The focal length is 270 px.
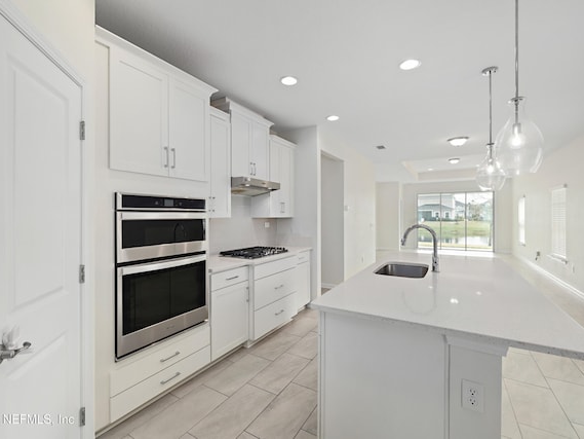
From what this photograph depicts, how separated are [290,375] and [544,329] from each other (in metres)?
1.86

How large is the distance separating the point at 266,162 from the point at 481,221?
30.9 feet

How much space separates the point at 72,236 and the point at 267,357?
2014 millimetres

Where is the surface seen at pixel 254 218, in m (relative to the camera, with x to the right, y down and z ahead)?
(-0.54, -0.02, 3.80)

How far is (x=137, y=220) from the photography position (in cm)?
178

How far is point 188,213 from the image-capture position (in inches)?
84.9

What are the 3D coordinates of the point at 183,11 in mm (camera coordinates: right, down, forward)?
(-720, -1370, 1758)

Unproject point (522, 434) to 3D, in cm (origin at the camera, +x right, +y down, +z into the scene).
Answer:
(146, 135, 169)

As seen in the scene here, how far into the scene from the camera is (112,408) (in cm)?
165

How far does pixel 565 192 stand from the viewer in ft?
16.7

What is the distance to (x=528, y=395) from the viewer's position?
207 cm

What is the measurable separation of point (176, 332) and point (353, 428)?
4.55ft

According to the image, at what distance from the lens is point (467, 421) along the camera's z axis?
1159mm

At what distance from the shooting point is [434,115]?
11.8ft

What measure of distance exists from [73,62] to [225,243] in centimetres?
227

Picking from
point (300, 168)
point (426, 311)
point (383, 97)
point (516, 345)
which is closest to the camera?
point (516, 345)

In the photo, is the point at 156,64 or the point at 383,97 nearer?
the point at 156,64

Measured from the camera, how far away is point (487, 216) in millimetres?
9476

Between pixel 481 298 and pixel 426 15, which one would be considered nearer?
pixel 481 298

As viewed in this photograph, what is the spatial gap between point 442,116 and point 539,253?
530 cm

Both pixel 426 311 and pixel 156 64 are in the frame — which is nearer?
pixel 426 311

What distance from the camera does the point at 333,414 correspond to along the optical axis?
146 cm

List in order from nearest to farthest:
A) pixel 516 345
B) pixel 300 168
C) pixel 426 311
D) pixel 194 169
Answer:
1. pixel 516 345
2. pixel 426 311
3. pixel 194 169
4. pixel 300 168
